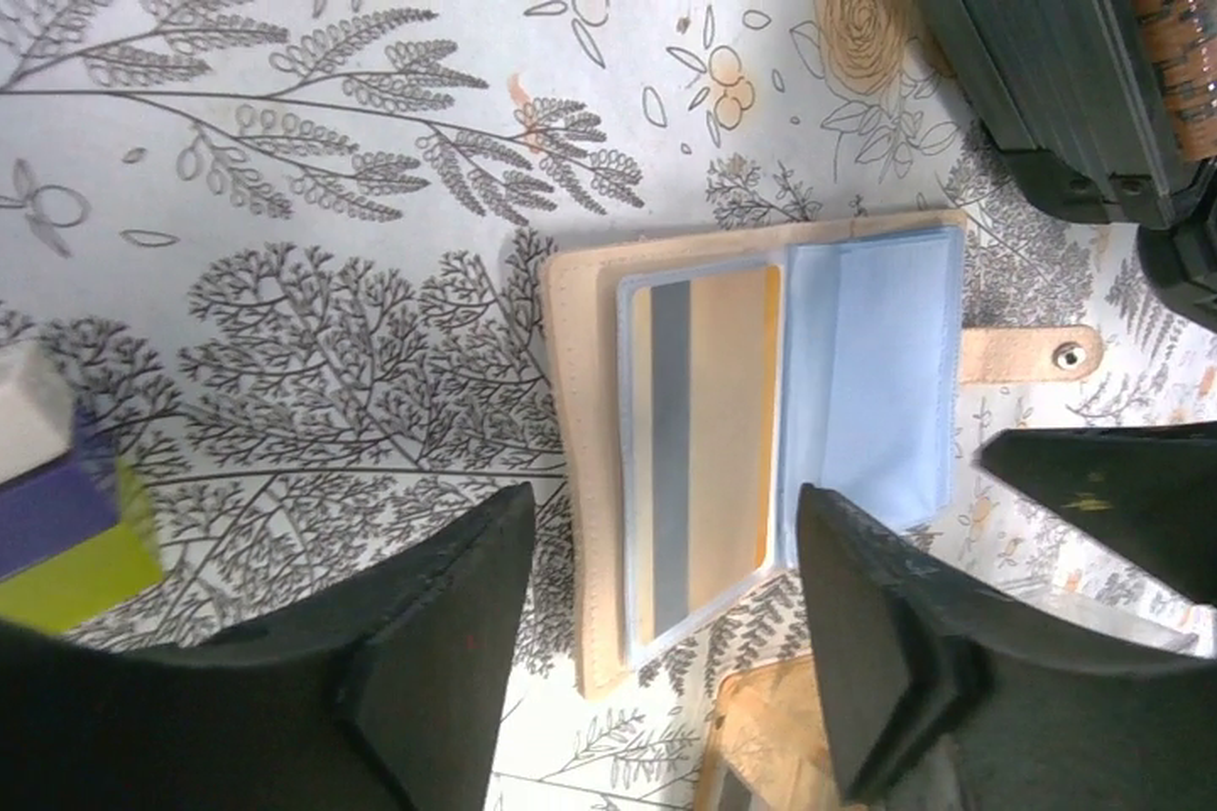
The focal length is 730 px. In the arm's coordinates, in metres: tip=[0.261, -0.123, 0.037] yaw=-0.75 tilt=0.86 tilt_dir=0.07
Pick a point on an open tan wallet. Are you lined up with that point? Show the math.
Open tan wallet: pixel (583, 457)
Where the gripper would land if lowered vertically: (629, 484)
Error right in the image ~ -0.011 m
Error up in the image ~ 0.009 m
Image right, in the arm's axes = (cos(yaw), sin(yaw)) = (cos(-0.75), sin(-0.75)) = (0.732, -0.682)
Image up, in the arm's axes = (-sin(yaw), cos(yaw)) = (0.682, 0.732)
Move = error right * image right + error up * image up = -0.011 * (0.732, -0.682) + 0.009 * (0.682, 0.732) = (-0.002, 0.014) m
Goal = tip + move = (0.261, -0.123) + (-0.002, 0.014) = (0.259, -0.109) m
Distance to move = sqrt((-0.002)**2 + 0.014**2) = 0.014 m
Lined up (within 0.02 m)? 0.014 < 0.02, so yes
